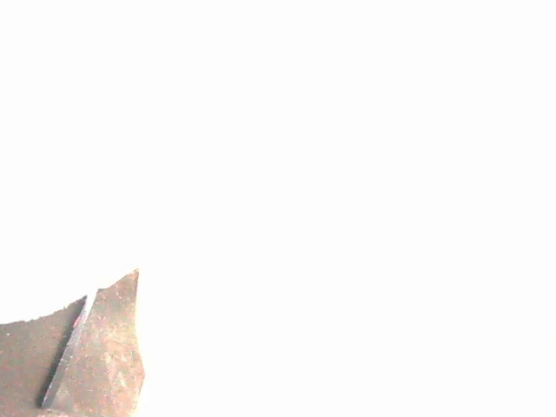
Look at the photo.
Find the distance between the spot at x=17, y=352 and the camera.
[A] 1.3 inches
[B] 4.4 inches
[C] 2.4 inches
Answer: [C] 2.4 inches
What depth would a depth sensor at the camera report for the spot at x=64, y=354?
[A] 1.8 inches
[B] 8.5 inches
[C] 3.0 inches
[D] 5.0 inches
Answer: [C] 3.0 inches
how far apart the spot at x=64, y=354 and the spot at x=32, y=368
Answer: 0.4 inches
How far away from the viewer does the spot at x=32, y=368 sit?
[A] 2.6 inches
[B] 5.1 inches
Answer: [A] 2.6 inches
